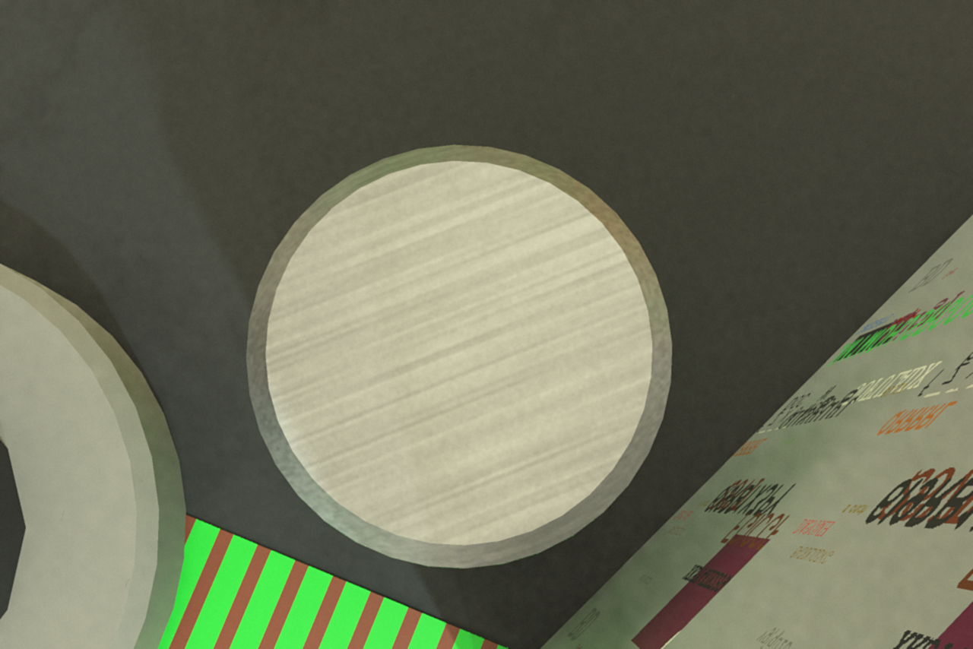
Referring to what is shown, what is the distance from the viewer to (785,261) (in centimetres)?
32.9

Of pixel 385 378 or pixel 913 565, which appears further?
pixel 385 378

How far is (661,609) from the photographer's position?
229 mm

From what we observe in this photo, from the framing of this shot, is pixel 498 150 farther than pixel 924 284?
No

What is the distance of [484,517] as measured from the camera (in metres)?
0.210

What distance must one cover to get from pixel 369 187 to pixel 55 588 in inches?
5.07

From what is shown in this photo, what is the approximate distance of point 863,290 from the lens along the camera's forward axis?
12.91 inches

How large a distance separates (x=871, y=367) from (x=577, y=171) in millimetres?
102

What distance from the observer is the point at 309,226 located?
0.218m

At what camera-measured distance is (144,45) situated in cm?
33.5

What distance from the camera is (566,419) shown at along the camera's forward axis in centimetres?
21.3

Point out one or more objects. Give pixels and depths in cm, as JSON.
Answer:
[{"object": "can", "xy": [459, 356], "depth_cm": 21.4}]

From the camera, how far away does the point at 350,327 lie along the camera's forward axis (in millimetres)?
214

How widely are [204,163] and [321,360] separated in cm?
13.5

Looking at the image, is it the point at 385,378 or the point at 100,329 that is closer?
the point at 385,378

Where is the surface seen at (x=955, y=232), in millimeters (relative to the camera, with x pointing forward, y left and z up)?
(328, -123, 24)

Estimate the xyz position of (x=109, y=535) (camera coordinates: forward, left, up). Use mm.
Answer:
(282, 85, -47)

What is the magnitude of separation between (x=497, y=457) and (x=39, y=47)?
7.78 inches
